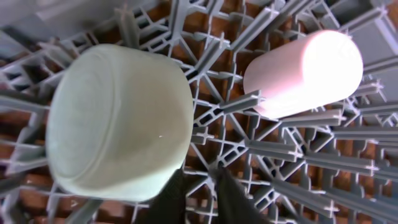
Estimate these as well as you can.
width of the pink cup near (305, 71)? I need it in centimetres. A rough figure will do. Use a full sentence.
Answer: Measured across, the pink cup near (305, 71) comes to 6cm.
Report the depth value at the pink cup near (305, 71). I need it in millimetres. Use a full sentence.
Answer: From the viewpoint of this photo, the pink cup near (305, 71) is 154mm away.
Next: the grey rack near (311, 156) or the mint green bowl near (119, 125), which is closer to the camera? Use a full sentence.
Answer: Of the grey rack near (311, 156) and the mint green bowl near (119, 125), the lower depth value goes to the mint green bowl.
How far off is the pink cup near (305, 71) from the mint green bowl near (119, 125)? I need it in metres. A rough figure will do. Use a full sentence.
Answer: The segment joining the mint green bowl near (119, 125) and the pink cup near (305, 71) has a length of 0.14m.
